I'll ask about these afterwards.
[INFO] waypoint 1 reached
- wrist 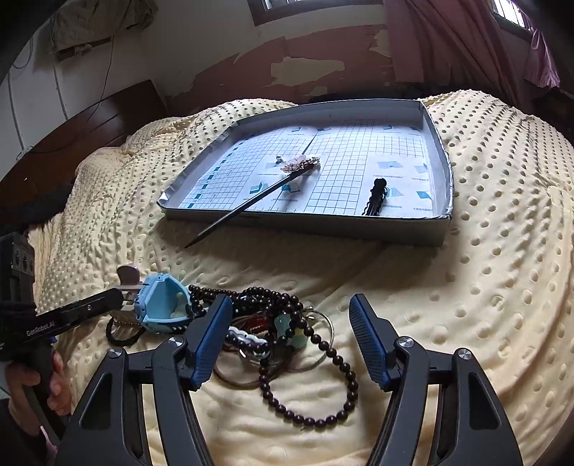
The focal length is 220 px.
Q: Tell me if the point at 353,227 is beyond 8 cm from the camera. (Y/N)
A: Y
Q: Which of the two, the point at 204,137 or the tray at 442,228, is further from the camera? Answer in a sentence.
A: Seen from the camera, of the point at 204,137 and the tray at 442,228 the further one is the point at 204,137.
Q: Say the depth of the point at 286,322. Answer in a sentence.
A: The distance from the camera to the point at 286,322 is 12.6 cm.
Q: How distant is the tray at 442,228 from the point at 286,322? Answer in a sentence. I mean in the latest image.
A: The actual distance between the point at 286,322 and the tray at 442,228 is close to 11.9 cm.
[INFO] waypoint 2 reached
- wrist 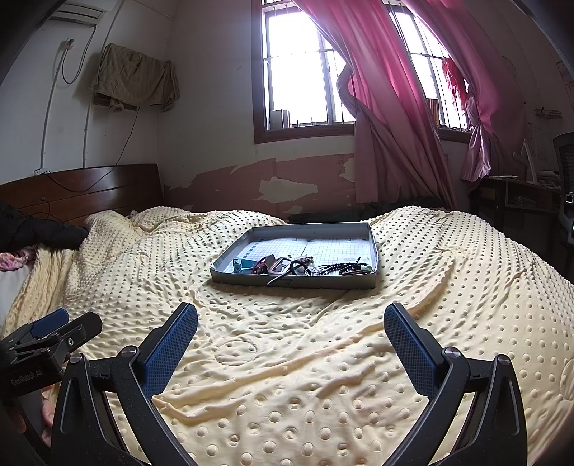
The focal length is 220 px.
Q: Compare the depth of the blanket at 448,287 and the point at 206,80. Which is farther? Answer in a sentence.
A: Depth comparison of the blanket at 448,287 and the point at 206,80: the farther is the point at 206,80.
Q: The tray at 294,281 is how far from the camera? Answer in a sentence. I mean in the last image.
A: The tray at 294,281 appears at a camera distance of 40.1 cm.
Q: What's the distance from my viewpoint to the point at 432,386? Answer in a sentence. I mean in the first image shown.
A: Along the camera's viewing axis, the point at 432,386 is 7.7 cm out.
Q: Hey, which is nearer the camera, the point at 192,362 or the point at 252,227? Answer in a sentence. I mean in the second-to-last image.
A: Between the point at 192,362 and the point at 252,227, the one more in the foreground is the point at 192,362.
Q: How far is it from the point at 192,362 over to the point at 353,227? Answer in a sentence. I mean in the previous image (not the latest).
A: The actual distance between the point at 192,362 and the point at 353,227 is close to 13.0 cm.
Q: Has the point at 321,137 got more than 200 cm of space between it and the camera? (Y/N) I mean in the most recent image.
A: N
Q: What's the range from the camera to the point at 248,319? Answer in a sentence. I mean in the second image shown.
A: Measured from the camera, the point at 248,319 is 32.4 cm away.
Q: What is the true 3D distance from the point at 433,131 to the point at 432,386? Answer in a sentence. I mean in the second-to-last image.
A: The point at 433,131 and the point at 432,386 are 24.5 cm apart.
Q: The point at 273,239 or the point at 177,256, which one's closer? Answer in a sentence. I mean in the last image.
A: Of the point at 177,256 and the point at 273,239, nearest the camera position is the point at 177,256.
